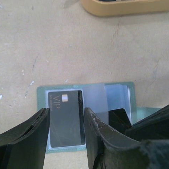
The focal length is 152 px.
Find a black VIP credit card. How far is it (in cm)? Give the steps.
Pixel: (65, 118)
Endpoints: (65, 90), (67, 146)
Span in pixels = √((67 − 65)² + (146 − 90)²) = 56 px
Actual span ≈ 8.5 cm
Depth = focal length × actual span / span in pixels = 152 × 8.5 / 56 = 23.1 cm
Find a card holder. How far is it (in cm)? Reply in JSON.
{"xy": [42, 92], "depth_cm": 24.3}
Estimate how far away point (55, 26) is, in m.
0.254
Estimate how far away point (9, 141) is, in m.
0.067
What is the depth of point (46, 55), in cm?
24.9
